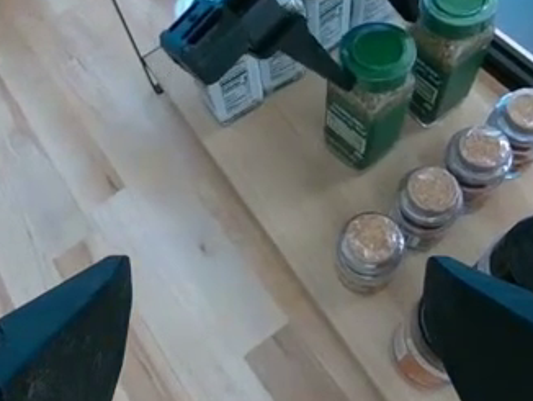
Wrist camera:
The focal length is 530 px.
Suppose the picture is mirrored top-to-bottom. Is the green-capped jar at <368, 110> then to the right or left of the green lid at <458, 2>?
left
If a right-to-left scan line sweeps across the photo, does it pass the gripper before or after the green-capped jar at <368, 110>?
after
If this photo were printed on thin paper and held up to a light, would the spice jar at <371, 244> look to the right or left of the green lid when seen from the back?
right
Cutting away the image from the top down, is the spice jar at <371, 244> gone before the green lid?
no
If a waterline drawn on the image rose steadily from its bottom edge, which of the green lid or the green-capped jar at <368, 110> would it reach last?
the green lid
